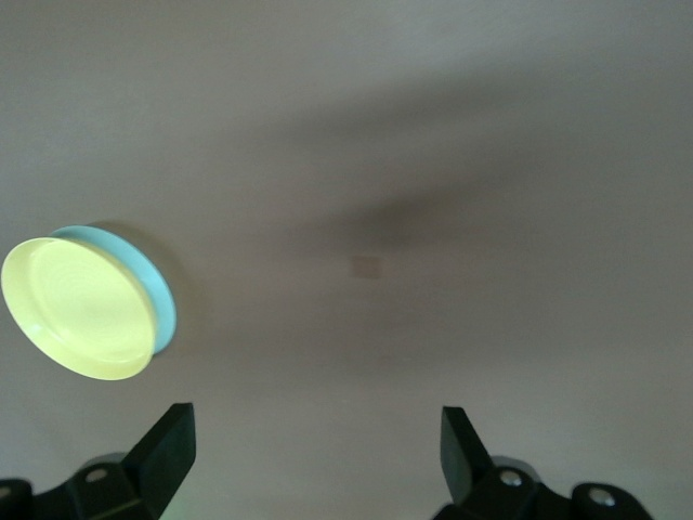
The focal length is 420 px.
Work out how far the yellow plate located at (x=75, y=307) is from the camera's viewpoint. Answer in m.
It's 0.488m away.
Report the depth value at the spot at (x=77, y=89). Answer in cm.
About 39.4cm.
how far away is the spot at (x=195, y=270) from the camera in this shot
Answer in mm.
I'd say 457mm.
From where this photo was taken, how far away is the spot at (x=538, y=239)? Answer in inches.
Roughly 14.3in.
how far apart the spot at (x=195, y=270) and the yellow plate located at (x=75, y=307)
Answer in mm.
I get 163mm.
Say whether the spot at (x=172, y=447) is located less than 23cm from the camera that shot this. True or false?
true
